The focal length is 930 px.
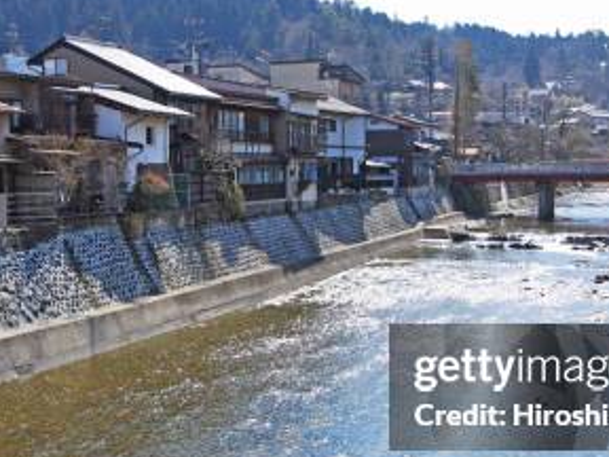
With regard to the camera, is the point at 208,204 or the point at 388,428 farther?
the point at 208,204

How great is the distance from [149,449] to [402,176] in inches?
2059

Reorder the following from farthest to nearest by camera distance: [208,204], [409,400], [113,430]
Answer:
[208,204]
[409,400]
[113,430]

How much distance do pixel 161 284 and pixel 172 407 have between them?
10.7 metres

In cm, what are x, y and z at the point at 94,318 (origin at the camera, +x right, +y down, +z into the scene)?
(-594, 254, 2594)

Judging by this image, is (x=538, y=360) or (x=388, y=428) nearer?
(x=388, y=428)

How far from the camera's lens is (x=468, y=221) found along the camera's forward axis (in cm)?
7105

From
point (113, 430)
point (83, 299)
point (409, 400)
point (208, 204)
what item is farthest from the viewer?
point (208, 204)

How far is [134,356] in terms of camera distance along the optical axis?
26.0 metres

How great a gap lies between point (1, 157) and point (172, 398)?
1002 centimetres

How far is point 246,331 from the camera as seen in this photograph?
30.3 m

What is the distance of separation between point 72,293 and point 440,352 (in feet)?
36.4

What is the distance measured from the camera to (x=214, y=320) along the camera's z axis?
3182cm

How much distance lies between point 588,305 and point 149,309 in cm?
1649

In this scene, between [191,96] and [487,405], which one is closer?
[487,405]

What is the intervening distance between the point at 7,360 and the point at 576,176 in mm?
53237

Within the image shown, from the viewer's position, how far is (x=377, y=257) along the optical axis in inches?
1989

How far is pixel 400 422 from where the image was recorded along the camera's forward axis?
20.6 metres

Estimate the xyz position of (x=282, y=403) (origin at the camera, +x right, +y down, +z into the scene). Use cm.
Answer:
(-53, 412, 2181)

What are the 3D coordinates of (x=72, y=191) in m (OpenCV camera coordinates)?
(-7.60, -1.21, 30.20)

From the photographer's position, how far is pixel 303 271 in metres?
40.7

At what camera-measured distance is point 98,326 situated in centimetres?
2602

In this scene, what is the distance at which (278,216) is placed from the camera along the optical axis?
43.5 meters
